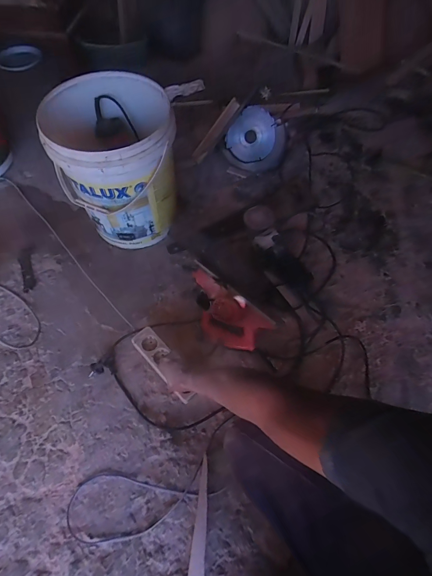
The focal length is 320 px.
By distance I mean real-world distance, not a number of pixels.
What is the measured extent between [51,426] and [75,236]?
550 mm

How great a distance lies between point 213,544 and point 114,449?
289 millimetres

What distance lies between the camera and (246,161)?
1076mm

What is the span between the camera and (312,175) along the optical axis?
109.3 cm

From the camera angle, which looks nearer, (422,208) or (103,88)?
(103,88)

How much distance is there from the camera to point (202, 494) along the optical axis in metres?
0.682

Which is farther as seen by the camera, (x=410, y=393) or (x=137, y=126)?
(x=137, y=126)

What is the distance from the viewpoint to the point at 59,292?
0.914m

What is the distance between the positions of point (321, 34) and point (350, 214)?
945 mm

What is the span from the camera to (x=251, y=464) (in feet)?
1.876

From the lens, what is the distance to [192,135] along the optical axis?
1178mm

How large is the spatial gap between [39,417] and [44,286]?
35.5cm

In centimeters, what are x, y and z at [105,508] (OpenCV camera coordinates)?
(-23.7, 47.4, 68.5)

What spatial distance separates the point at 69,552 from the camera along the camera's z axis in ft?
2.135

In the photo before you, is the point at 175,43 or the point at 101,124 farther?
the point at 175,43

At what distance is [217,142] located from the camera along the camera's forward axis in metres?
1.059

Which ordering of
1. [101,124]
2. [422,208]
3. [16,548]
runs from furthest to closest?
[422,208] > [101,124] > [16,548]

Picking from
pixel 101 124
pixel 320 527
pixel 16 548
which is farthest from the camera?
pixel 101 124

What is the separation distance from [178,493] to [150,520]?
0.075 m

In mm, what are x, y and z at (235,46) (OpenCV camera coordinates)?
(85, -1074, 1421)

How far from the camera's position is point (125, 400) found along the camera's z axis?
78.6 centimetres

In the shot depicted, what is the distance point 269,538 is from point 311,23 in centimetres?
187.3

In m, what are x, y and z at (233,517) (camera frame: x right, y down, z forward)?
(0.037, 0.487, 0.676)
